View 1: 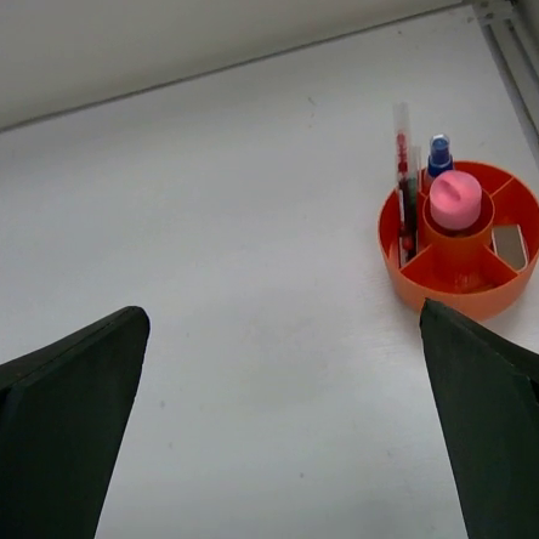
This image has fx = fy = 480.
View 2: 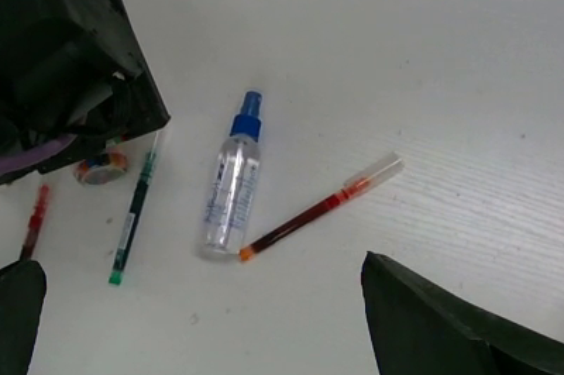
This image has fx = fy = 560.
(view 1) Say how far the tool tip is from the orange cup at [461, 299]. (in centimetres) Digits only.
30.7
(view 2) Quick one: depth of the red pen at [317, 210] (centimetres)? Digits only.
42.0
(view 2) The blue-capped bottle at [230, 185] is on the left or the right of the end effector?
right
